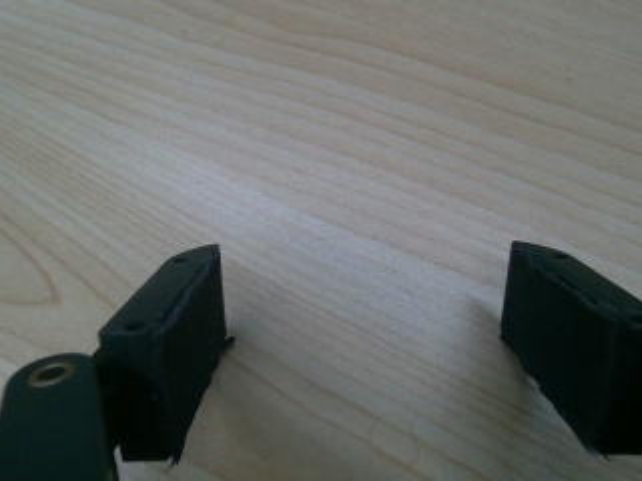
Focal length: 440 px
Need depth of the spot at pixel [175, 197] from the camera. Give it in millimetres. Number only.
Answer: 130
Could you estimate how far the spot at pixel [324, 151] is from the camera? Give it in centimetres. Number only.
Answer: 13.8
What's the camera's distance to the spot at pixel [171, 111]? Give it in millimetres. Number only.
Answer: 146
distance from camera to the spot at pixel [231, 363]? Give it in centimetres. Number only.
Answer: 10.6
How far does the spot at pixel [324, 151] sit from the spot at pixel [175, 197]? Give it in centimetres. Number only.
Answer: 4.7
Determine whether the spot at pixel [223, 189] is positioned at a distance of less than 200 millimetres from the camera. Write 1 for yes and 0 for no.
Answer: 1
